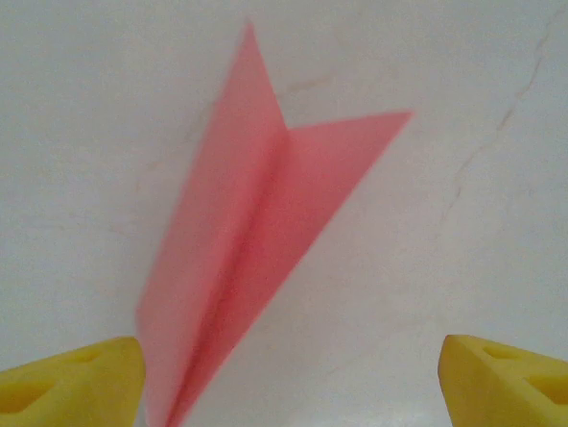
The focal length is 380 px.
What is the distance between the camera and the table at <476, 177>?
Depth: 0.238 meters.

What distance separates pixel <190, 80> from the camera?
Roughly 0.212 meters.

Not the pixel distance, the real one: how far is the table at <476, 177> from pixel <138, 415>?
Close to 0.242 meters.

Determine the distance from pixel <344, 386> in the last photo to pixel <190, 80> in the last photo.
The distance is about 0.195 meters.

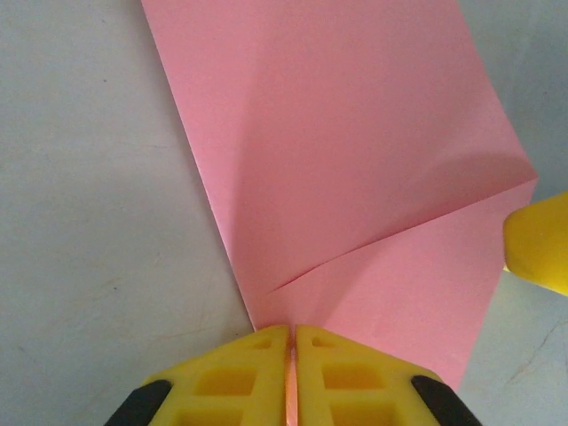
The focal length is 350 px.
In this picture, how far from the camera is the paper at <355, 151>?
The depth is 0.105 meters.

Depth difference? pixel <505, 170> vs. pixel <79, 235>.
That's about 0.056 meters.

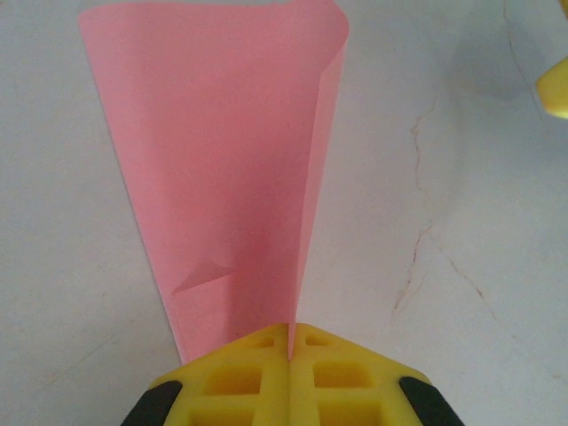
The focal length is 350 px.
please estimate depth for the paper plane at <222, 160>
Roughly 0.122 meters from the viewpoint.

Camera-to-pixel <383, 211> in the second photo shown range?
Estimated at 0.109 meters.

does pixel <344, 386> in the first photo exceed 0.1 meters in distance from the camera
yes

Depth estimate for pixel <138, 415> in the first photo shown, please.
Its depth is about 0.198 meters.

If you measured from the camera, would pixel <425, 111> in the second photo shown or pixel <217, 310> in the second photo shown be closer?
Pixel <217, 310> in the second photo shown is closest.

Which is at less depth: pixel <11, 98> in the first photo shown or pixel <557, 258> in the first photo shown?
The nearer one is pixel <11, 98> in the first photo shown.

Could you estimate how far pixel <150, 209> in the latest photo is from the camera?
Close to 0.108 meters.

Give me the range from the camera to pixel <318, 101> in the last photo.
Pixel <318, 101> in the last photo sits about 0.147 meters away.

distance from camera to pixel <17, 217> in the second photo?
Depth: 0.072 meters.

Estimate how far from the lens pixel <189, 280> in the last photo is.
0.106 meters.

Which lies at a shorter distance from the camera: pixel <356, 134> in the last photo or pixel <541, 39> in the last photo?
Looks like pixel <356, 134> in the last photo.

